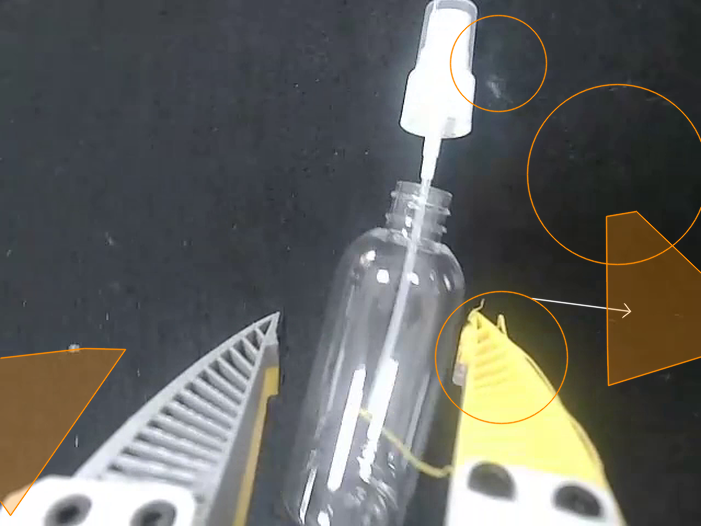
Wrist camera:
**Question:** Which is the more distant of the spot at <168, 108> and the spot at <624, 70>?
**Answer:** spot at <168, 108>

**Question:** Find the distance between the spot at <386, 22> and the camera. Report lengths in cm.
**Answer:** 18.7

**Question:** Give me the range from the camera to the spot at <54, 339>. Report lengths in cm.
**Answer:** 23.6

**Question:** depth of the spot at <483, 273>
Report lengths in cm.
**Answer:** 17.6

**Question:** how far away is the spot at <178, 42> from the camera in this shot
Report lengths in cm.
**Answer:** 21.5

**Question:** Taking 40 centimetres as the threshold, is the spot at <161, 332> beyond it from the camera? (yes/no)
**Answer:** no

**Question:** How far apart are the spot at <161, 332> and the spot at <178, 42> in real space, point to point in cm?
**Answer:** 12.6

